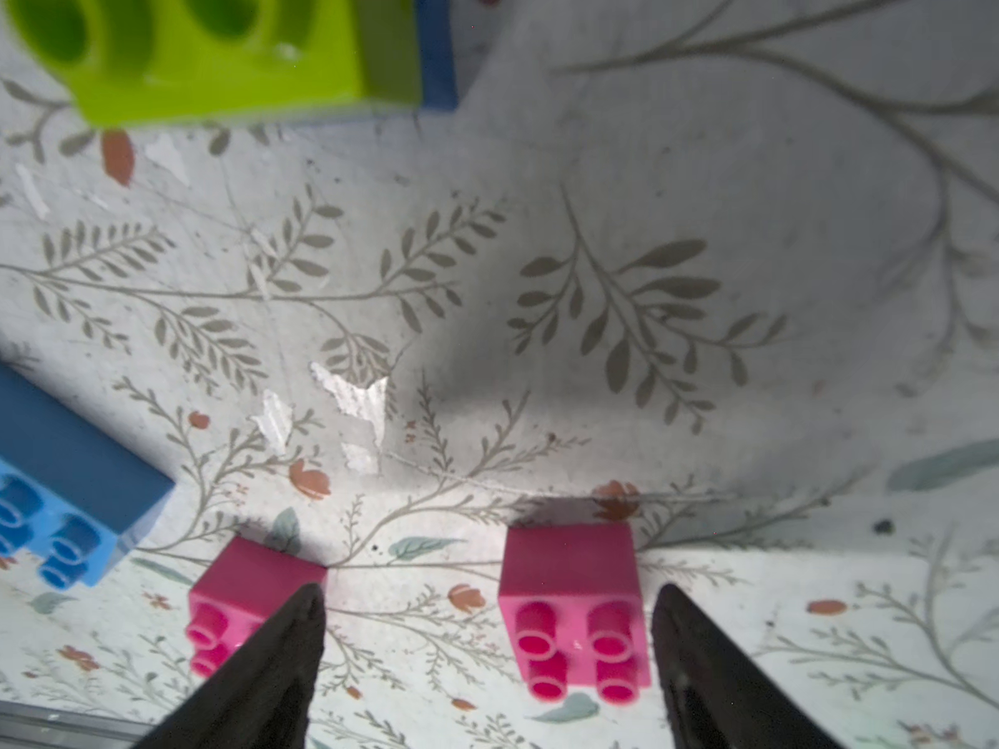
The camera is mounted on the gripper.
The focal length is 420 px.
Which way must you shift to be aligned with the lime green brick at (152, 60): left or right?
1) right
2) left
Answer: 2
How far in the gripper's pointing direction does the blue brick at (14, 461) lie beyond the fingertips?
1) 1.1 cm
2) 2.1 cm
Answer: 2
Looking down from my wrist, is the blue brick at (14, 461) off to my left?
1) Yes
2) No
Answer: 1
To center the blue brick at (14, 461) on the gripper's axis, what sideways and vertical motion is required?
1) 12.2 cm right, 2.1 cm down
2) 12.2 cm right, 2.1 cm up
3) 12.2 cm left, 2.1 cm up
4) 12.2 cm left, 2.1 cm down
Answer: 3
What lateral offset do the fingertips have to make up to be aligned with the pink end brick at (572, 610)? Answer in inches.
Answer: 0.7 in right
